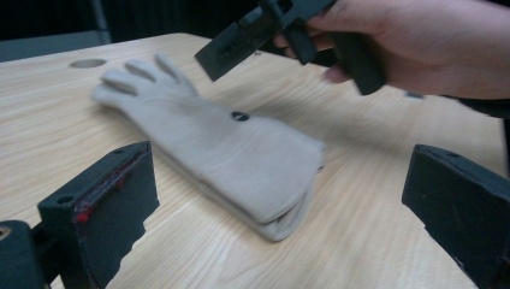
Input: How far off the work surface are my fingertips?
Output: approximately 6.4 centimetres
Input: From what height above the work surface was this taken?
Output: approximately 13.3 centimetres
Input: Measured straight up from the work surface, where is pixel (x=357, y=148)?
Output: approximately 0.0 centimetres
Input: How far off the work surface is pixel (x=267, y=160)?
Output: approximately 2.1 centimetres
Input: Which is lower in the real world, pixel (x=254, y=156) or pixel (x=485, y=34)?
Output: pixel (x=254, y=156)
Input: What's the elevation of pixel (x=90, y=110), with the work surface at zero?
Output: approximately 0.0 centimetres
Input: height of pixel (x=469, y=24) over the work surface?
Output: approximately 11.1 centimetres
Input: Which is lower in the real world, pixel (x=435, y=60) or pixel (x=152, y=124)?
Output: pixel (x=152, y=124)
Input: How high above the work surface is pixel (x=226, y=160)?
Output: approximately 1.8 centimetres
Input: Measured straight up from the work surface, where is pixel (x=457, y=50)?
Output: approximately 9.6 centimetres
